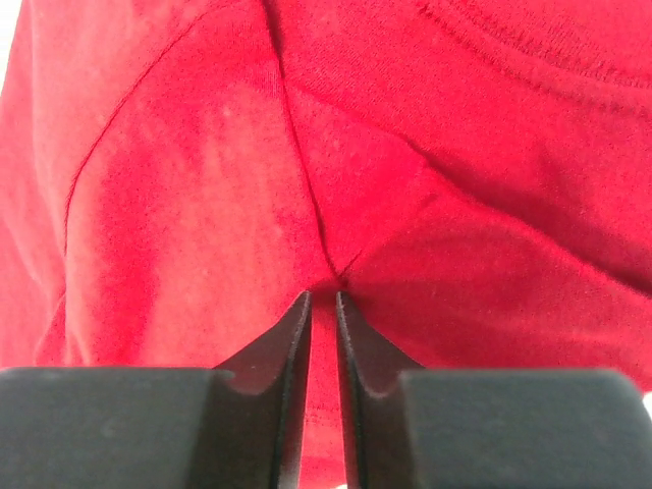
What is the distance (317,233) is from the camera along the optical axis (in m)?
0.150

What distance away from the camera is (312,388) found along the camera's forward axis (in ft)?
0.523

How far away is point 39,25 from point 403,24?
0.493 feet

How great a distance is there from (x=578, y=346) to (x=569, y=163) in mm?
56

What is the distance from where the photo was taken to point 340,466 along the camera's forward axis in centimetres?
17.0

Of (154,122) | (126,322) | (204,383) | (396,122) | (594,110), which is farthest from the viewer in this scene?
(126,322)

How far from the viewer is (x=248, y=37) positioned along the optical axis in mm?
135

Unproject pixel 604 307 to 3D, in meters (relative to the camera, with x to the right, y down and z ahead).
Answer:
(0.082, 0.017, 0.117)

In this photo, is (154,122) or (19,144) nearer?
(154,122)

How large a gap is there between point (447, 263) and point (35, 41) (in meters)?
0.190

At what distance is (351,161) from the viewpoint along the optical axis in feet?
0.451

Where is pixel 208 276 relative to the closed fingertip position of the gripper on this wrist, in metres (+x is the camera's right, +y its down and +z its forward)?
(-0.049, -0.007, 0.023)

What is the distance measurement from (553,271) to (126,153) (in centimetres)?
16.1

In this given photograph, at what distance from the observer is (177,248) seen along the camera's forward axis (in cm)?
17.3

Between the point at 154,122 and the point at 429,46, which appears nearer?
the point at 429,46

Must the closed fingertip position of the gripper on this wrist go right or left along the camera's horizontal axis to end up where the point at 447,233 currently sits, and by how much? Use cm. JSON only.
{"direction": "right", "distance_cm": 4.1}

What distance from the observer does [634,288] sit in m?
0.113

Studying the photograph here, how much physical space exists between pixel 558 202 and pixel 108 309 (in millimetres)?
187

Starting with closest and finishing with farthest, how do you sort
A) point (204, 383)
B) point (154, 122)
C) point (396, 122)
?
point (204, 383), point (396, 122), point (154, 122)

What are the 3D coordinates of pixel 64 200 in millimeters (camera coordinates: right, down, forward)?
(-115, -21, 174)

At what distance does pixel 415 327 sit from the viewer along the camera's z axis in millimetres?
139

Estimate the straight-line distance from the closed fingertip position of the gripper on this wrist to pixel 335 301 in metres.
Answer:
0.005

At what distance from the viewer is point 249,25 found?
13.3cm

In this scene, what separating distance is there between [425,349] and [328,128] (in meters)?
0.083

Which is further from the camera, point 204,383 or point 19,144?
point 19,144

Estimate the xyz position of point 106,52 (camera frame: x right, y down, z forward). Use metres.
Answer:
(-0.082, -0.073, 0.148)

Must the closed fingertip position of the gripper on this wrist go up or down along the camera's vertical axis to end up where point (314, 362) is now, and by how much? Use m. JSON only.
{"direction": "down", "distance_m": 0.025}
